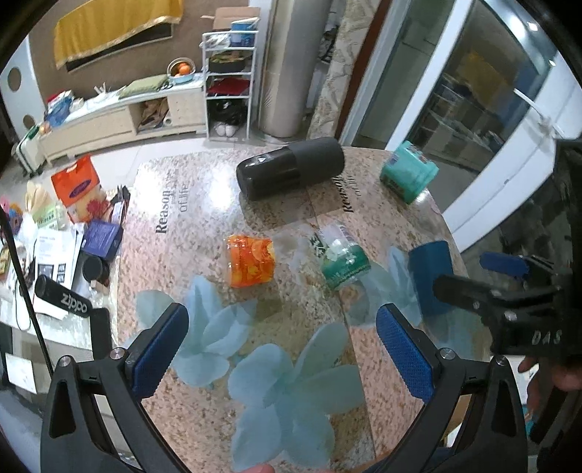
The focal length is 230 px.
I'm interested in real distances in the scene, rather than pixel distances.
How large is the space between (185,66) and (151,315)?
64.40 inches

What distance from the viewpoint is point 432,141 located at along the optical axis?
184.0cm

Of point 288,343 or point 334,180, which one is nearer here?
point 288,343

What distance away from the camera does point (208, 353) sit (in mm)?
243

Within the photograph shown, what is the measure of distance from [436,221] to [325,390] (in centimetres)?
41.6

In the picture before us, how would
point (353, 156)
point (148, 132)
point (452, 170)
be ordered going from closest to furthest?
point (353, 156)
point (148, 132)
point (452, 170)

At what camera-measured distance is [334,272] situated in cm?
27.6

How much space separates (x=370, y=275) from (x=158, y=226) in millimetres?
347

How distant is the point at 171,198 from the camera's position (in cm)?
34.4

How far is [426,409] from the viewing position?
0.042m

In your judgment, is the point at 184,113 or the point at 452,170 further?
the point at 452,170

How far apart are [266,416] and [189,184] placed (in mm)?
382

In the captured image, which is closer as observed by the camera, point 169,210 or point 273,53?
point 169,210

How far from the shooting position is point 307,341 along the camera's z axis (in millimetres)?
273

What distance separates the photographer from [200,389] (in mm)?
216

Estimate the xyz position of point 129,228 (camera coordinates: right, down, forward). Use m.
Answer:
(-0.266, -0.016, 0.302)

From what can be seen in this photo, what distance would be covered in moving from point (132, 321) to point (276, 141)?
162.5 cm

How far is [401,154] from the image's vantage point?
37.4cm

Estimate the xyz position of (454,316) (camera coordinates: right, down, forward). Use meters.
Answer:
(0.312, 0.148, 0.325)

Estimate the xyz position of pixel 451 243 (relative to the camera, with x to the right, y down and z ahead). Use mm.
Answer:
(362, 13, 412)

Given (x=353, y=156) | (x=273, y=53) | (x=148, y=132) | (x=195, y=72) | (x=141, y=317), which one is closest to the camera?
(x=141, y=317)

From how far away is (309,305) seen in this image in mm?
299

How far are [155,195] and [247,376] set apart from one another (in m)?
0.327
